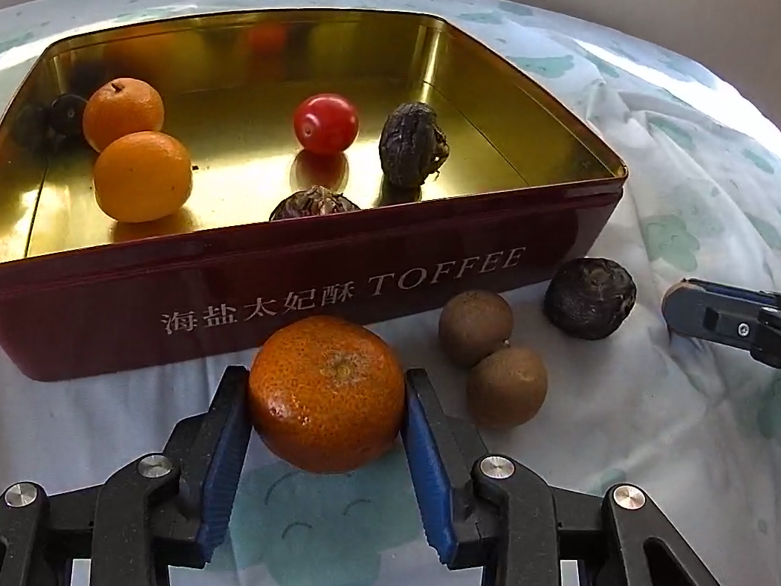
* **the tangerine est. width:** 3.8cm
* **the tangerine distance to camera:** 10.0cm
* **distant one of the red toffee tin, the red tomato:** The red tomato
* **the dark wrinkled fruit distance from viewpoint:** 14.2cm
